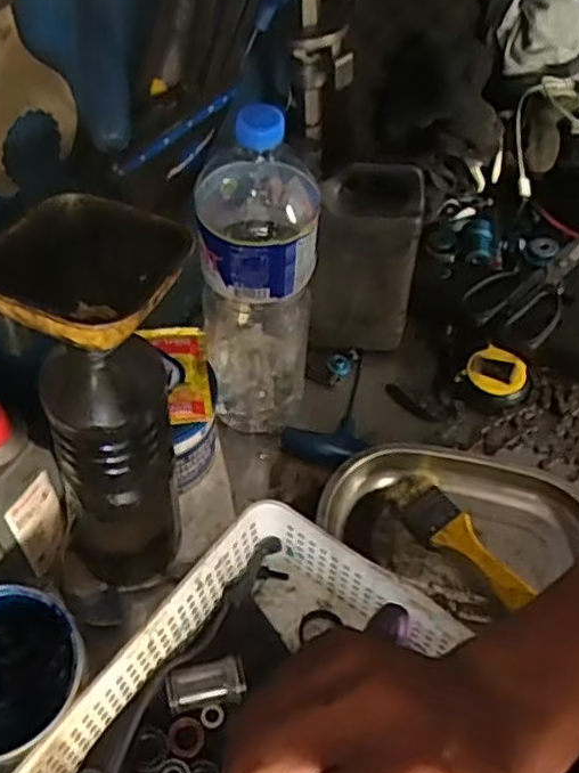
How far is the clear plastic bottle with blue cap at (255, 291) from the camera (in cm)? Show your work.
Opposite edges: (255, 104), (255, 436)
Physical span: about 26.1 cm
Span in the image = 436 - 104 = 332 px
Focal length: about 750 px
Depth = focal length * physical span / span in the image = 750 * 26.1 / 332 = 59.0 cm
